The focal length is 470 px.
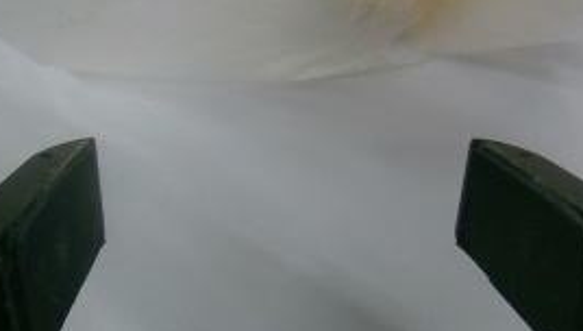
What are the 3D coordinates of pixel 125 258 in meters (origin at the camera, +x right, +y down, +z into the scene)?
(-0.053, 0.030, 0.148)

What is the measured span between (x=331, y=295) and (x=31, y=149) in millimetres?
129

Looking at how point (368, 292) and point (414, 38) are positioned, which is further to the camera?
point (414, 38)

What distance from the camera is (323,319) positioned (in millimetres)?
134

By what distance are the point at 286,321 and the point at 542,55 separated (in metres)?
0.140

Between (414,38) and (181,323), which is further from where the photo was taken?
(414,38)

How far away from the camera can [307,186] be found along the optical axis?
6.30 inches

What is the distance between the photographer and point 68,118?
188 mm

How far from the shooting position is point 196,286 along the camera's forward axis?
14.2cm

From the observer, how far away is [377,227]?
14.9cm

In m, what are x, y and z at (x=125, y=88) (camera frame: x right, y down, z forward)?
(-0.072, -0.033, 0.197)

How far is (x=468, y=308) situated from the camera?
0.133 meters

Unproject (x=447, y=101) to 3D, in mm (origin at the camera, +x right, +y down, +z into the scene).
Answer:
(56, -23, 176)

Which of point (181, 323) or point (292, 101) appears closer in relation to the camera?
point (181, 323)

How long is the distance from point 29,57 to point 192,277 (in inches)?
5.56

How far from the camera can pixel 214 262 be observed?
0.479 ft

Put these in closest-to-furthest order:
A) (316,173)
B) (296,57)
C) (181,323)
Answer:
(181,323) < (316,173) < (296,57)

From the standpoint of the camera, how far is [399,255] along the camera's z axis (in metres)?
0.143

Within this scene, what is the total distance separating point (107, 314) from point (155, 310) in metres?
0.015

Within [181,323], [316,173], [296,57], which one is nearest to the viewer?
[181,323]

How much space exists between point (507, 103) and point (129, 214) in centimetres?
13.8

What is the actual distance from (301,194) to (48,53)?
5.27 inches

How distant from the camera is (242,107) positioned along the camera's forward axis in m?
0.184
